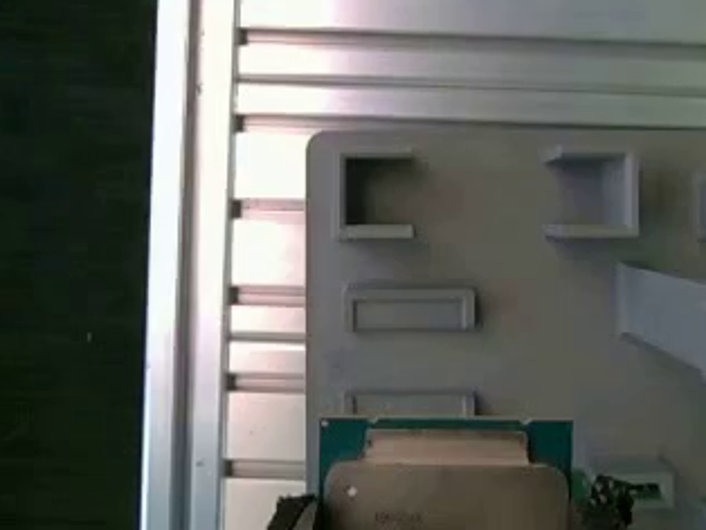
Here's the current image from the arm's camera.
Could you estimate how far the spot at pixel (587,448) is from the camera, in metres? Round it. 0.41 m
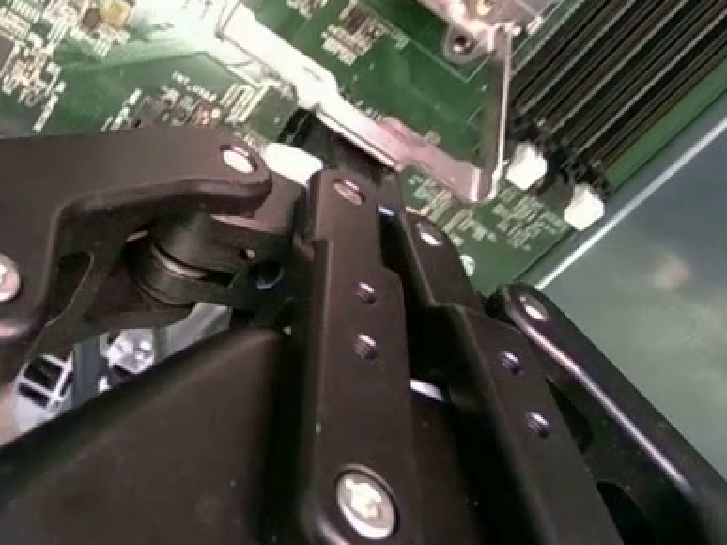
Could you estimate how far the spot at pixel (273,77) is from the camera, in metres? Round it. 0.19 m
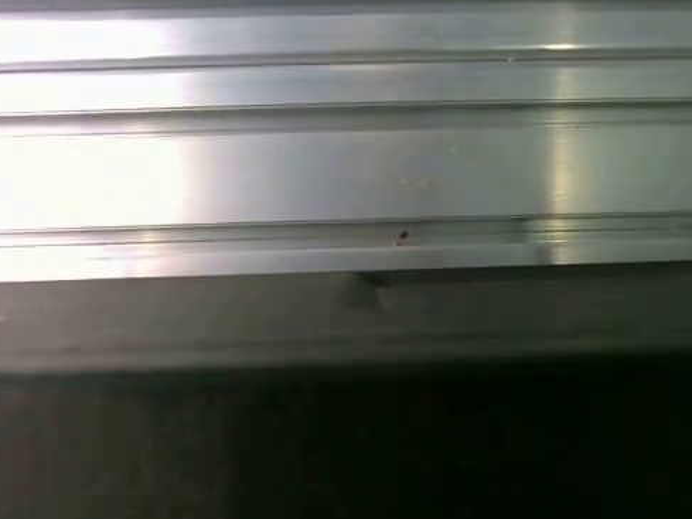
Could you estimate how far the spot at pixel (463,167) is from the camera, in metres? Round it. 0.20 m
